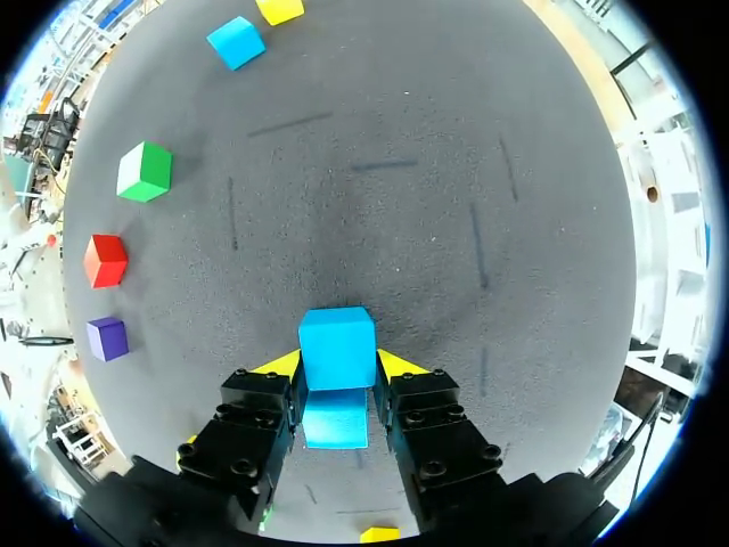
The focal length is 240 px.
[INFO] the surface at (300, 239) depth: 4.7 inches
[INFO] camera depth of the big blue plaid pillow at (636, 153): can't see any big blue plaid pillow
[INFO] pixel of the blue cube: (338, 345)
[INFO] the surface at (537, 184) range from camera: 4.2 inches
